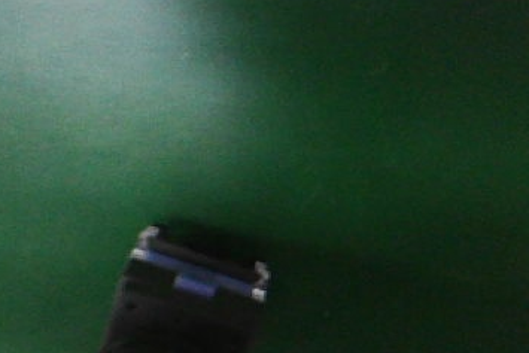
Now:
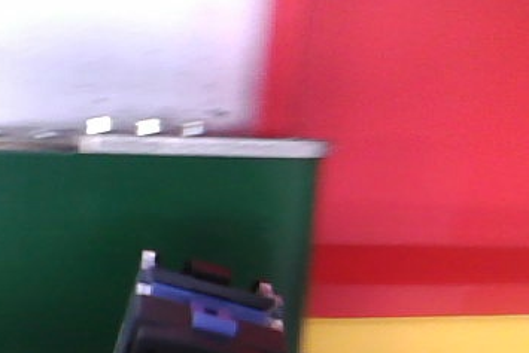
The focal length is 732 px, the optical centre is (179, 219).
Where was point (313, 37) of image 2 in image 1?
out of view
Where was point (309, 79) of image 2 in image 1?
out of view
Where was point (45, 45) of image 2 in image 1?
out of view
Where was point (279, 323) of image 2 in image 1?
moved
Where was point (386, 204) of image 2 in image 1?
out of view
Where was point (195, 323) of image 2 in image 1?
moved
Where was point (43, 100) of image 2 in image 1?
out of view
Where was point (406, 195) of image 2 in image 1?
out of view
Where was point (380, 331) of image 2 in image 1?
out of view
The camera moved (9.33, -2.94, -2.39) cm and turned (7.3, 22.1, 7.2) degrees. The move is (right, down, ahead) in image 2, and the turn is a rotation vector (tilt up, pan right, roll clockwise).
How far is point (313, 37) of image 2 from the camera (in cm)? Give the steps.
Same point in image 1: out of view, so can't triangulate
Estimated depth ~ 29.2 cm
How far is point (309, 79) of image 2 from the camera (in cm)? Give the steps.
Same point in image 1: out of view, so can't triangulate
Estimated depth ~ 29.3 cm
